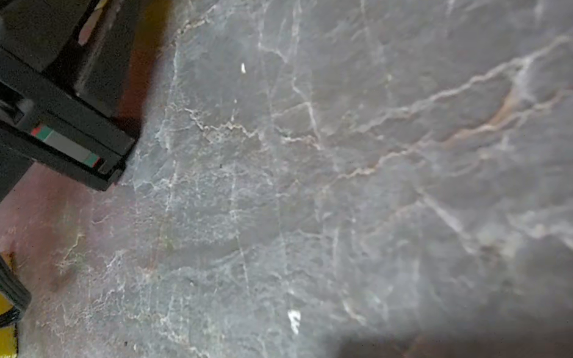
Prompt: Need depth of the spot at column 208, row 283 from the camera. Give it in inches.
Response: 5.4

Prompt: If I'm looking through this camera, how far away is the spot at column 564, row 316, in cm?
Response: 7.0

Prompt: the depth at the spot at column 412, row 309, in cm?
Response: 8.9

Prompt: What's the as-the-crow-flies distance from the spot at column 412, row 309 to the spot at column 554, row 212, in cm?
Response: 3.3

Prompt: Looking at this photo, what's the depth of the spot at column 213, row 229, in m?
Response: 0.140

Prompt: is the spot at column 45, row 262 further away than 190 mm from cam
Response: yes

